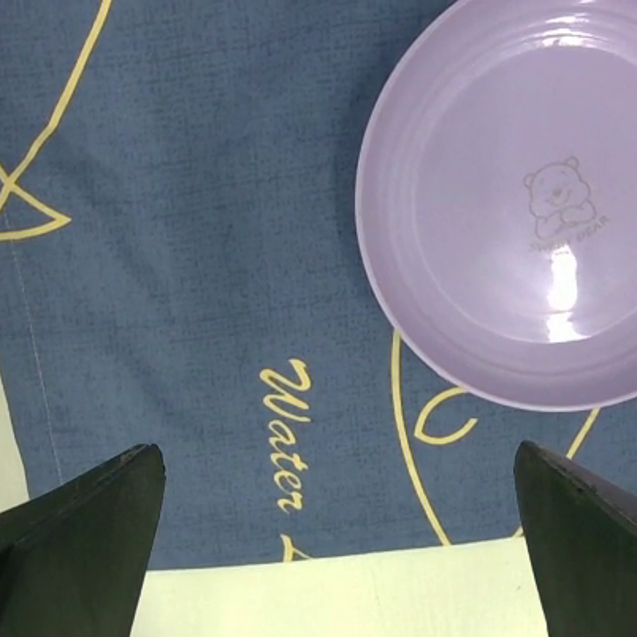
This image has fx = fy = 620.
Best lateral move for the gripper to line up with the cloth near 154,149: left.
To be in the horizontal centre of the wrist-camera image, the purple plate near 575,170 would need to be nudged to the left.
